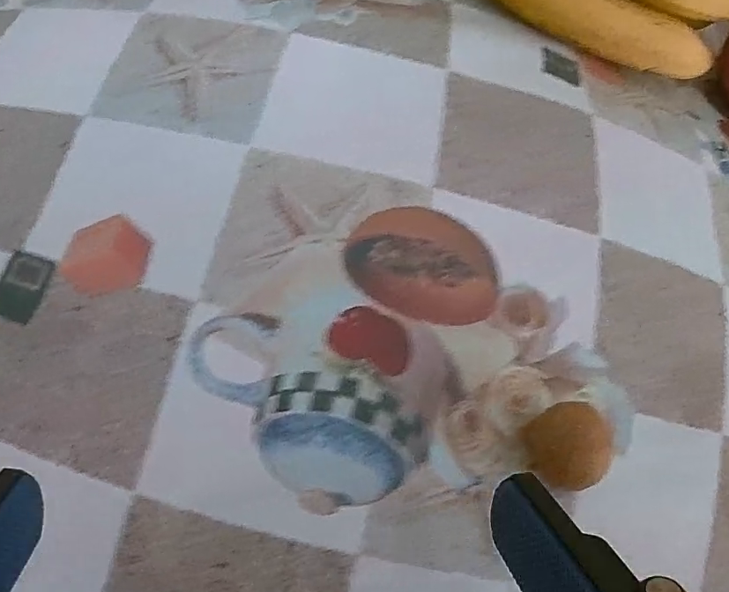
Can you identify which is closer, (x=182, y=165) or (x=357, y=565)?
(x=357, y=565)

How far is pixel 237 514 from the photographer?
13.7 centimetres

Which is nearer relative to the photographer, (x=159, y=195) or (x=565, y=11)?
(x=159, y=195)

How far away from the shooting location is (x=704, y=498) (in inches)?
6.26

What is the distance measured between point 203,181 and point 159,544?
0.384 ft

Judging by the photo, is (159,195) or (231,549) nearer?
(231,549)

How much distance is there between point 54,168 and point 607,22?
24.6 centimetres

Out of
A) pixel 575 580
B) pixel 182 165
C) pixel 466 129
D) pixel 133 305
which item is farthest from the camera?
pixel 466 129

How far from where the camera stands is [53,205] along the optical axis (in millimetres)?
163

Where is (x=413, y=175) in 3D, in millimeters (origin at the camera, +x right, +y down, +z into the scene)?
(18, -42, 186)

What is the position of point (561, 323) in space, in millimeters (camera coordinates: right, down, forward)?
(67, 9, 174)

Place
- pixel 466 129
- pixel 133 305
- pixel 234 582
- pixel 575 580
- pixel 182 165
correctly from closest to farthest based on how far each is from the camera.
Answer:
pixel 575 580 → pixel 234 582 → pixel 133 305 → pixel 182 165 → pixel 466 129

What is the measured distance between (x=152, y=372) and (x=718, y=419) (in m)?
0.201

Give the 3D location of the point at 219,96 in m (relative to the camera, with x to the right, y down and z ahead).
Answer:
(-0.052, -0.075, 0.188)

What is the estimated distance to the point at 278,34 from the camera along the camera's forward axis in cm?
20.5

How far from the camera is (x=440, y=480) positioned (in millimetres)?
150

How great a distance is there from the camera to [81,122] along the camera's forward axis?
17.6 centimetres

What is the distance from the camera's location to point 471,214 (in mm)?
184

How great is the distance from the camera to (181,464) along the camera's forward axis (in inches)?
5.49

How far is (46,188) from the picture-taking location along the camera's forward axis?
0.165 meters

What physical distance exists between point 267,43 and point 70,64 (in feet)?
0.272

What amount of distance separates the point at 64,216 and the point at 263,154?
72mm

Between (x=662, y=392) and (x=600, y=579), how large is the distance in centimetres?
11.8
